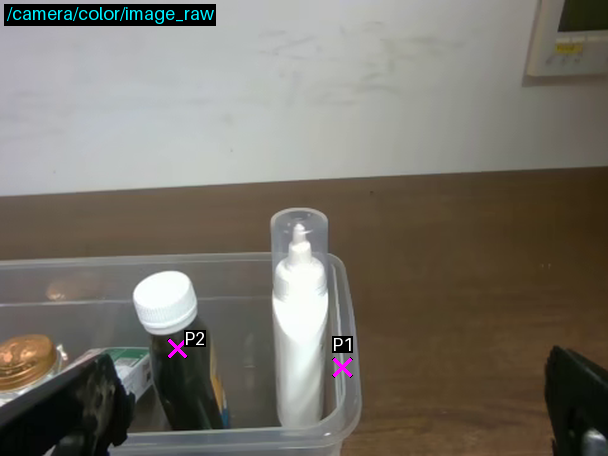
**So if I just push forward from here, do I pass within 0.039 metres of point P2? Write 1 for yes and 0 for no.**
0

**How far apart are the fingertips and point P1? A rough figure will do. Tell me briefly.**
I'd put it at 0.10 metres.

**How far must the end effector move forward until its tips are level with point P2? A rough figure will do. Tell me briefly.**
Around 0.09 metres to go.

